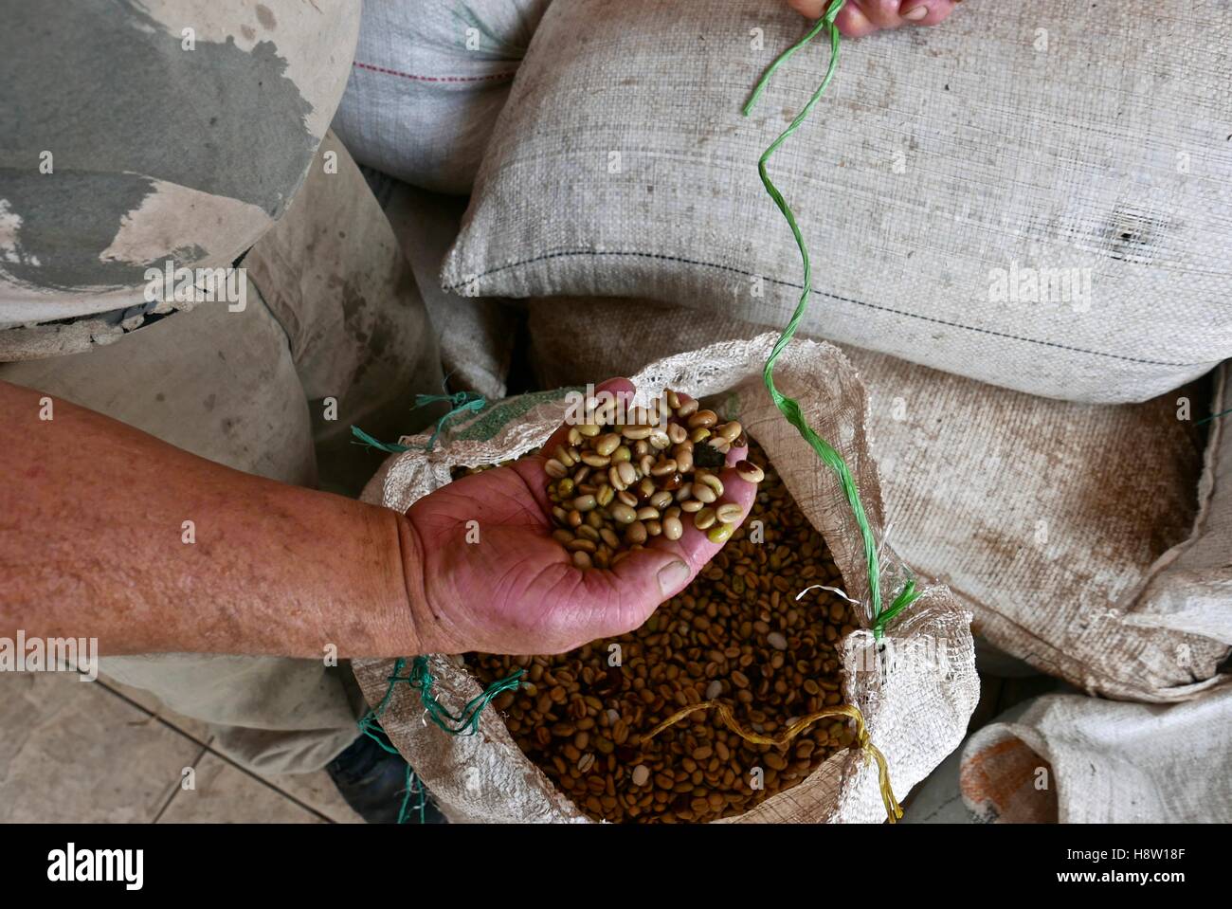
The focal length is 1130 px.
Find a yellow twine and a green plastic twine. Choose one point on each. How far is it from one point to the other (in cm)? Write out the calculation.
Yellow twine: pixel (792, 733), depth ~ 63.1 cm
Green plastic twine: pixel (434, 715), depth ~ 67.1 cm
Gap in the image plane ~ 20.7 cm
Depth gap = 67.1 - 63.1 = 4.0 cm
Distance = sqrt(gap in the image plane**2 + depth gap**2) = sqrt(20.7**2 + 4.0**2) = 21.1 cm
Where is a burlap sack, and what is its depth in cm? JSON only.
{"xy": [882, 690], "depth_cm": 63.9}
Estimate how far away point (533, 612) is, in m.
0.580
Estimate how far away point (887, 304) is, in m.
0.715
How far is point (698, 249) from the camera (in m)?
0.724
